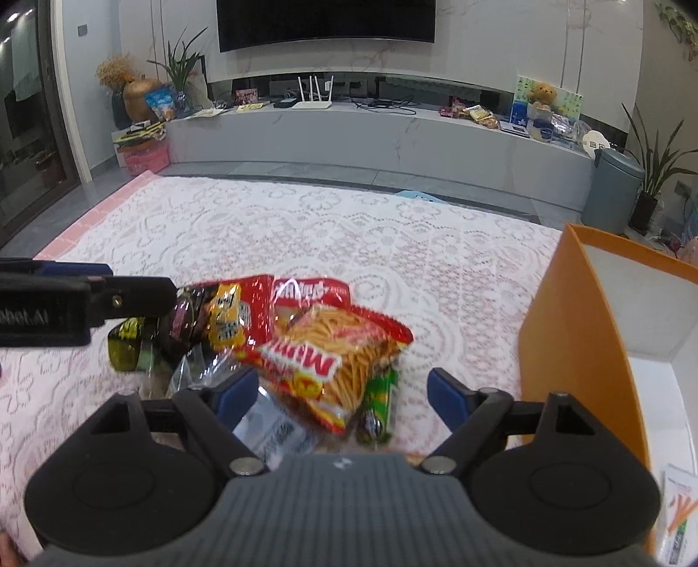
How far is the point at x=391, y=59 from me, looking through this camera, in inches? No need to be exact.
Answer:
53 inches
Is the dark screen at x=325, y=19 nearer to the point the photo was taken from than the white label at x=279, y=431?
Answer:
No
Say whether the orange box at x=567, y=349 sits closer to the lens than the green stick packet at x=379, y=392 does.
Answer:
Yes
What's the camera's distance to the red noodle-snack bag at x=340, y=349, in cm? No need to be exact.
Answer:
19 centimetres
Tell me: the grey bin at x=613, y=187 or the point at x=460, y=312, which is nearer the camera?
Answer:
The point at x=460, y=312
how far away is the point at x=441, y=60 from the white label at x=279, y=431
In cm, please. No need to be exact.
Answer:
173 centimetres
